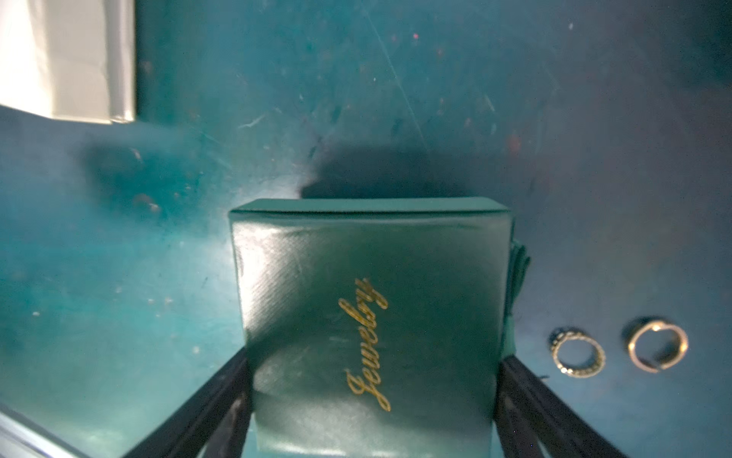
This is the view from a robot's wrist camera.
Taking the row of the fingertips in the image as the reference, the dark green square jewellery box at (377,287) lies above it.
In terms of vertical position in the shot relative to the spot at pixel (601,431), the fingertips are further up.
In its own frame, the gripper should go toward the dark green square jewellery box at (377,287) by 0.1 inches left and 1.4 inches up.
